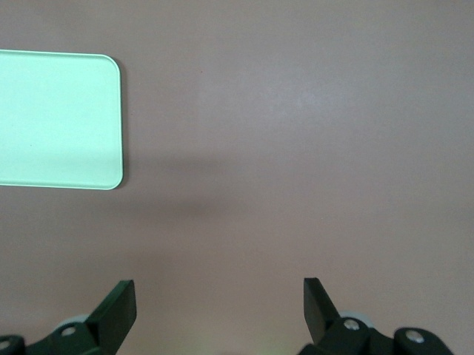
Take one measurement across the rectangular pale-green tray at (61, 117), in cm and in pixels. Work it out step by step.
Physical size ≈ 26.7 cm
Edge pixels: (61, 53), (61, 187)
Size in pixels = 187 − 53 = 134 px
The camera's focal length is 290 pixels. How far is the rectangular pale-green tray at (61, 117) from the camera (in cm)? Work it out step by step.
Depth = focal length × physical size ÷ size in pixels = 290 × 26.7 ÷ 134 = 57.8 cm
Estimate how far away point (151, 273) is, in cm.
63.6
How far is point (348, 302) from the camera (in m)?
0.64
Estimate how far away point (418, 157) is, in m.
0.58
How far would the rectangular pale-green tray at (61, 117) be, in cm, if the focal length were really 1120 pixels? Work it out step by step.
Depth = focal length × physical size ÷ size in pixels = 1120 × 26.7 ÷ 134 = 223.2 cm
